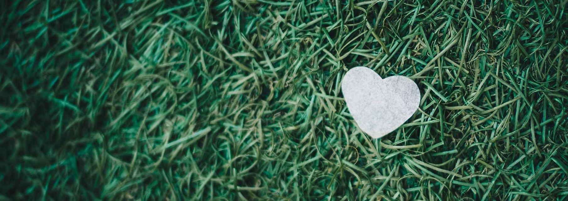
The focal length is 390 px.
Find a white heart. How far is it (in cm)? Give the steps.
Position in the image: (379, 100)
Edge pixels: (341, 86), (414, 112)
Span in the image = sqrt((414 - 341)^2 + (112 - 86)^2) = 77 px
Physical span ≈ 4.0 cm
Depth = focal length * physical span / span in the image = 390 * 4.0 / 77 = 20.3 cm
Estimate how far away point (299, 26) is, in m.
0.207
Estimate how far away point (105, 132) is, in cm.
20.7
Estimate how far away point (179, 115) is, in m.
0.208
